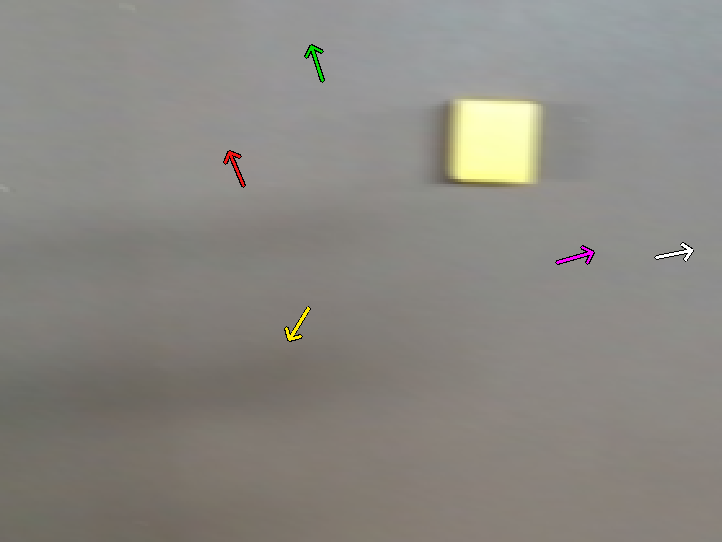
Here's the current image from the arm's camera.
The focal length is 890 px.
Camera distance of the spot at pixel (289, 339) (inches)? around 24.8 inches
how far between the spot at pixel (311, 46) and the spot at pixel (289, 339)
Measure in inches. around 7.9 inches
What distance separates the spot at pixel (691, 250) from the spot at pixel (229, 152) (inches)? around 12.7 inches
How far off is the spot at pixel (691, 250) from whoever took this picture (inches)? around 23.6 inches
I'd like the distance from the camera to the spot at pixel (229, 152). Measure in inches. around 23.9 inches
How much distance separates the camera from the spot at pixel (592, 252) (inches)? around 23.8 inches
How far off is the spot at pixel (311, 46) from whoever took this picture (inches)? around 23.2 inches
